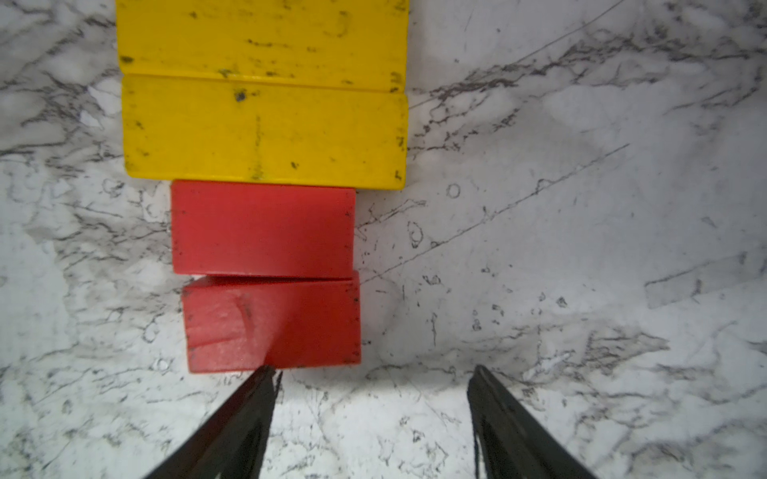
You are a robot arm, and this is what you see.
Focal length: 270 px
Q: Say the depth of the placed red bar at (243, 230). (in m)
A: 0.090 m.
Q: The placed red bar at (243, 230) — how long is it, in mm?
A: 60 mm.
